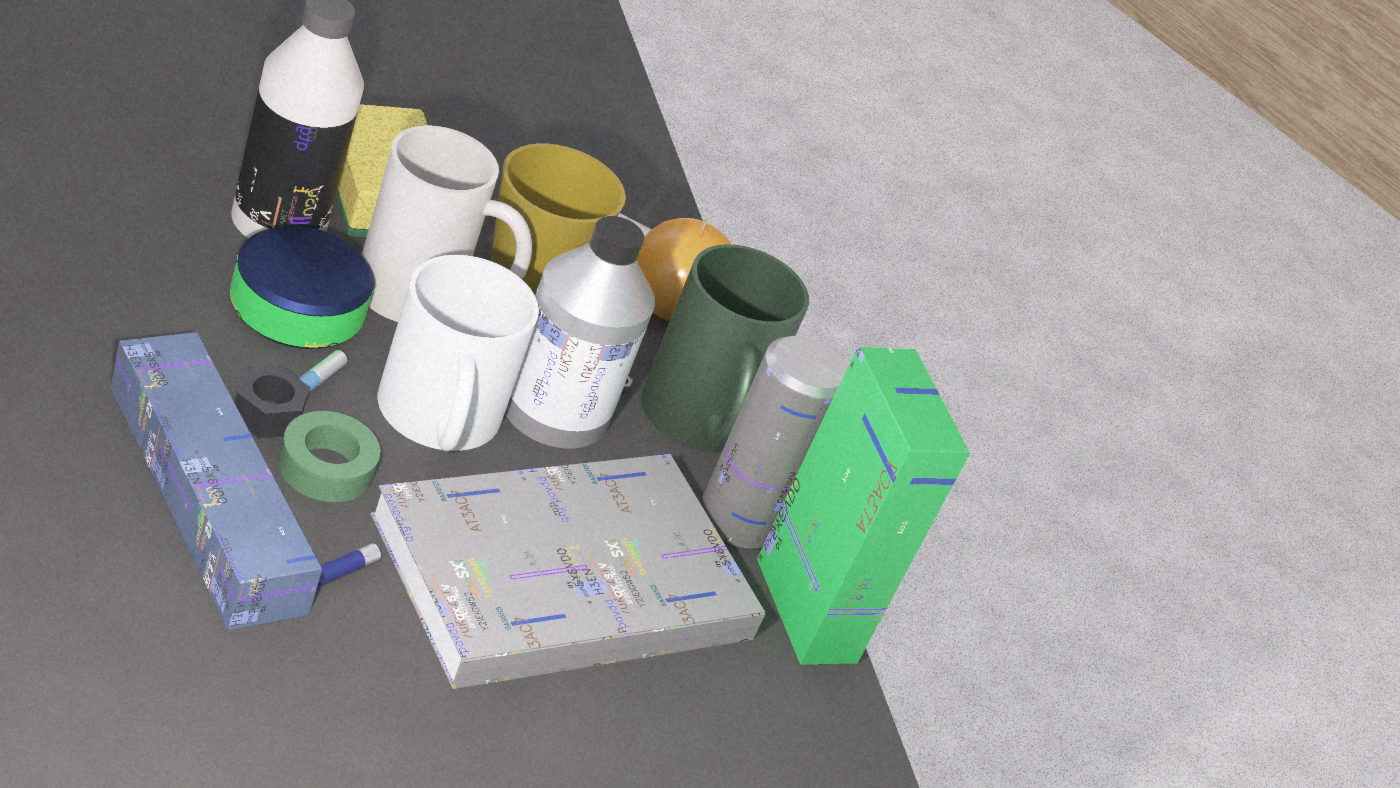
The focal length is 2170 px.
> What's the depth to the nut located at 272,390?
A: 199 centimetres
B: 308 centimetres
C: 83 centimetres
D: 128 centimetres
D: 128 centimetres
> Does the gap between the lens and the point at 459,449 exceed 90 centimetres?
A: Yes
B: No
A: Yes
> I want the one farther from the camera, the can located at 301,287 or the point at 1040,277.
A: the can located at 301,287
B: the point at 1040,277
B: the point at 1040,277
> Which is the closer of the two, the point at 478,0 or the point at 364,131?
A: the point at 364,131
B: the point at 478,0
A: the point at 364,131
> What's the length of the vector from the point at 470,210 to the nut located at 272,390?
A: 17 centimetres
B: 28 centimetres
C: 10 centimetres
A: 17 centimetres
> What's nearer the camera in this picture, the bottle located at 301,125 or the point at 1010,239?
A: the bottle located at 301,125
B: the point at 1010,239
A: the bottle located at 301,125
> how far the bottle located at 301,125 from the can located at 301,287
A: 18 centimetres
B: 10 centimetres
B: 10 centimetres
> Quick one: the point at 470,210 or the point at 1088,378, which is farther out from the camera?
A: the point at 470,210
B: the point at 1088,378
B: the point at 1088,378
